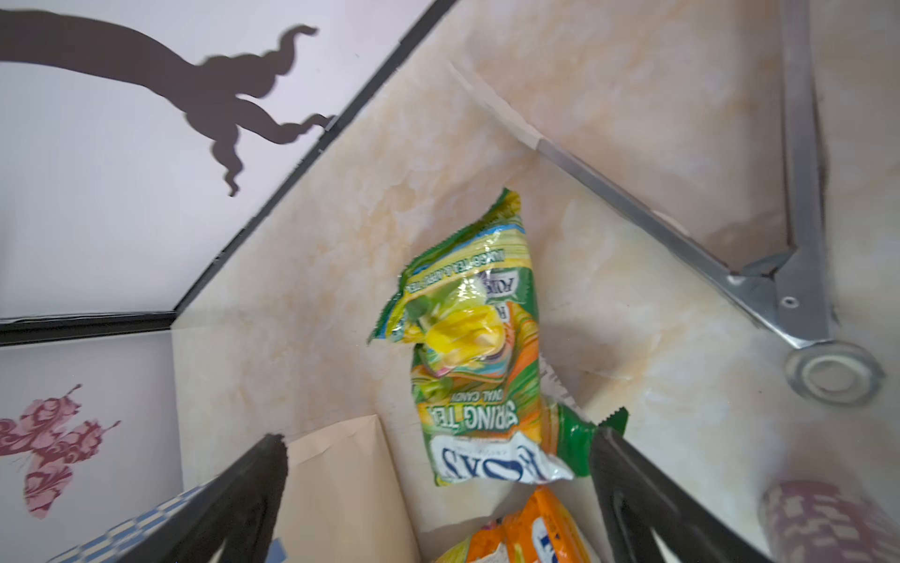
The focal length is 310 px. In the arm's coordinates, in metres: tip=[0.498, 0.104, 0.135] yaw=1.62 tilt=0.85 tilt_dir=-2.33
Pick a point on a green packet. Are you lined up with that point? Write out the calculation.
Green packet: pixel (498, 430)
Spot straight below the gripper: (524, 402)
Gap right in the picture ≈ -0.017 m
Gap up in the picture ≈ -0.017 m
Picture right, in the arm's axes = (cos(yaw), sin(yaw)) = (cos(1.62), sin(1.62)) = (-0.049, 0.999)
Picture up, in the arm's axes = (-sin(yaw), cos(yaw)) = (-0.999, -0.049)
Move = gap right × picture right + gap up × picture up = -0.017 × (-0.049, 0.999) + (-0.017) × (-0.999, -0.049) = (0.018, -0.016) m
Goal = tip + move = (0.498, 0.104) + (0.018, -0.016) = (0.516, 0.088) m
Length of the move = √(0.018² + (-0.016)²) = 0.024 m
Lined up (within 0.02 m)? 0.024 ≥ 0.02, so no
